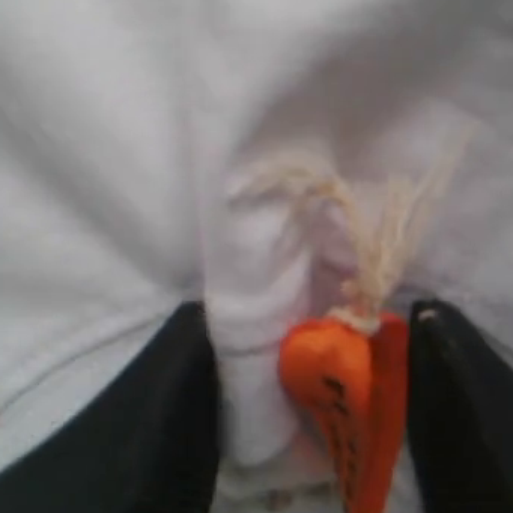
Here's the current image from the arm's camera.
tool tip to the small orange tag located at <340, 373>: 1.5 cm
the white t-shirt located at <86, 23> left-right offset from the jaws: Left 3.4 cm
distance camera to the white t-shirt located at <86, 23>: 10.5 cm
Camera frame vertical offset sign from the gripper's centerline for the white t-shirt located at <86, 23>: Up
